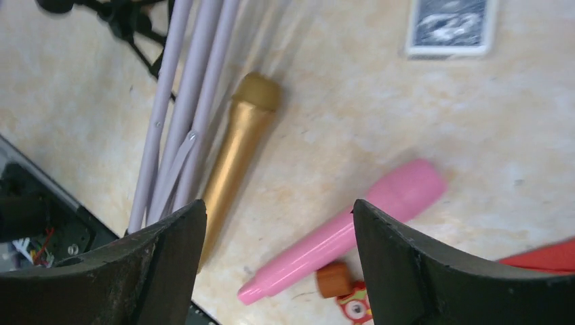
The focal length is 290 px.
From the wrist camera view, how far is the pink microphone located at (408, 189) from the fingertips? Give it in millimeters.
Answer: 138 millimeters
